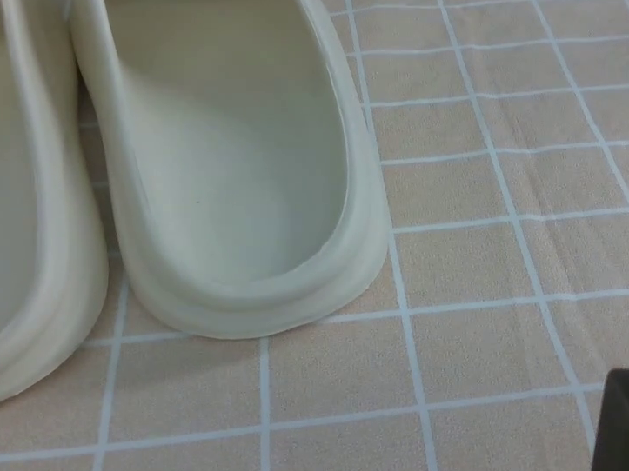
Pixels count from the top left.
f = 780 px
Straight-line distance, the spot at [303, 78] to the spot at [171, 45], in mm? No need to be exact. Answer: 70
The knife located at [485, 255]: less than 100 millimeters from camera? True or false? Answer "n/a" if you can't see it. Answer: n/a
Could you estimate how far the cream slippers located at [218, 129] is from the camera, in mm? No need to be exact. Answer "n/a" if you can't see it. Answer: 315
